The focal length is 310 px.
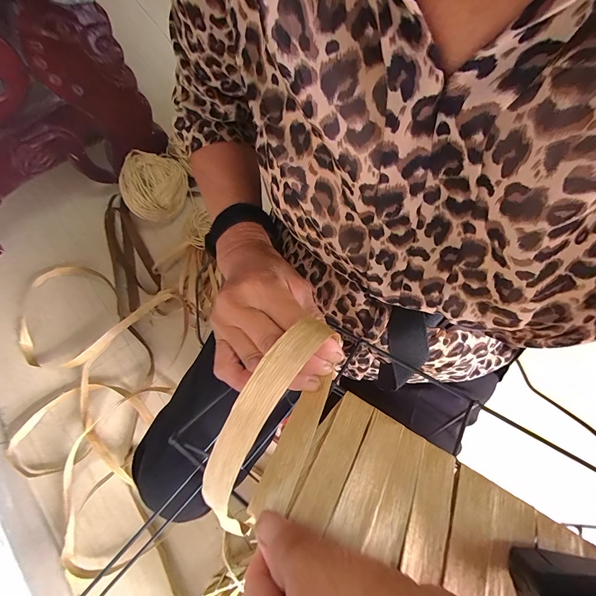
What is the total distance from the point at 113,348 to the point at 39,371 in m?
0.240

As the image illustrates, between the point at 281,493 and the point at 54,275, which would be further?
the point at 54,275

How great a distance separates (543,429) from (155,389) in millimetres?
1058

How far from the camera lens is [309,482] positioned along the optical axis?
0.195m

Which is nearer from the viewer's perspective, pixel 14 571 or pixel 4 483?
pixel 14 571

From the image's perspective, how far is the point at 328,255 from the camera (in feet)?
0.771

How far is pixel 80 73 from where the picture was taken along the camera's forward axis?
635 millimetres

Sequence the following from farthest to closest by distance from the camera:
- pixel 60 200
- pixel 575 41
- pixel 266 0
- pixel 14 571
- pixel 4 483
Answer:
pixel 60 200, pixel 4 483, pixel 14 571, pixel 266 0, pixel 575 41

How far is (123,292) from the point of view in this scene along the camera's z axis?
84.7cm

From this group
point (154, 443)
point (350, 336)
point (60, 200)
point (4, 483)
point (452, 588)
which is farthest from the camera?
point (60, 200)

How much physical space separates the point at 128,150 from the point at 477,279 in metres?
0.934

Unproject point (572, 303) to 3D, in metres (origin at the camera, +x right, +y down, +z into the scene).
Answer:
(0.142, 0.003, 0.160)

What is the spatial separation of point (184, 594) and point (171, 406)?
55.5 centimetres

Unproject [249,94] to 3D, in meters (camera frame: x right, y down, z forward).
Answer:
(-0.032, -0.133, 0.202)

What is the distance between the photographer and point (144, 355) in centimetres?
80.4

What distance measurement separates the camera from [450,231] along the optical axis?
17.2 centimetres

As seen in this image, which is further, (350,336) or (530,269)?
(350,336)

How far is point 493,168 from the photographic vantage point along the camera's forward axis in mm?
134

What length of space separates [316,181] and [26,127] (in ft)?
2.650

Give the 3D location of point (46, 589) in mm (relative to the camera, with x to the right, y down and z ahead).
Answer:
(-524, 606, 643)

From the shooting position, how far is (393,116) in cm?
14.1

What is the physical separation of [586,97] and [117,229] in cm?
105.3

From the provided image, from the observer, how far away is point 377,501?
187 mm
